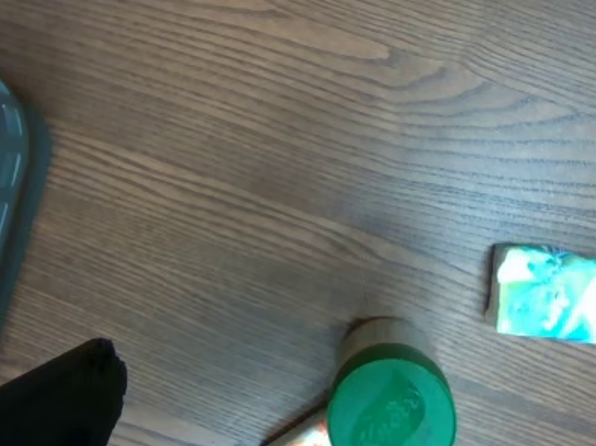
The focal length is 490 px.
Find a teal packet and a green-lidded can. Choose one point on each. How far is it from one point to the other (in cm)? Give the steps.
Teal packet: at (557, 289), depth: about 29.4 cm
Green-lidded can: at (392, 419), depth: about 23.9 cm
Difference in the image plane: about 11.5 cm
Depth difference = 29.4 - 23.9 = 5.5 cm
Straight-line distance = sqrt(difference in the image plane^2 + depth difference^2) = sqrt(11.5^2 + 5.5^2) = 12.7 cm
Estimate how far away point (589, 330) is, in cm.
29.4
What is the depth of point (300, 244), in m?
0.327
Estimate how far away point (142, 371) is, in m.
0.329
